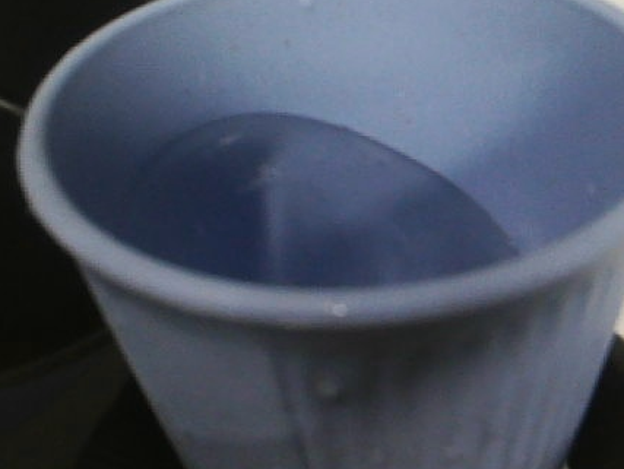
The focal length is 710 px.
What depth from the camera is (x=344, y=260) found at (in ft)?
0.465

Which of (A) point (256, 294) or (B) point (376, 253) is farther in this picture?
(B) point (376, 253)

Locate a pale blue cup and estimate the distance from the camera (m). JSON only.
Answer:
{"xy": [385, 349], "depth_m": 0.066}

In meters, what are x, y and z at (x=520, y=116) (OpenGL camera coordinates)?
(0.035, 0.020, -0.118)

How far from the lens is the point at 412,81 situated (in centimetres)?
12.7

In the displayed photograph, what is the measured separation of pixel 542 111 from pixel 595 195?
18 millimetres

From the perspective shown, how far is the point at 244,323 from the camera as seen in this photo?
66mm

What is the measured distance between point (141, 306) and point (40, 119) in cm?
3.2

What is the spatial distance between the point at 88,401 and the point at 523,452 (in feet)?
0.178

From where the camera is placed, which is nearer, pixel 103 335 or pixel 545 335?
pixel 545 335

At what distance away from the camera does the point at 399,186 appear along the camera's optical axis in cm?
13.8

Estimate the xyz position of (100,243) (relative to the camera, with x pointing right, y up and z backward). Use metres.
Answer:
(-0.021, -0.001, -0.075)

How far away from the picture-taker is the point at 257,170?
0.438ft

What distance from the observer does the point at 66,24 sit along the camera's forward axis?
271 millimetres

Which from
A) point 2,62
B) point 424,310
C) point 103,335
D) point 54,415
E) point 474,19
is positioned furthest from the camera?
point 2,62

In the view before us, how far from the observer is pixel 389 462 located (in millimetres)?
80

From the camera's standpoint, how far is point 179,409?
8.4 centimetres
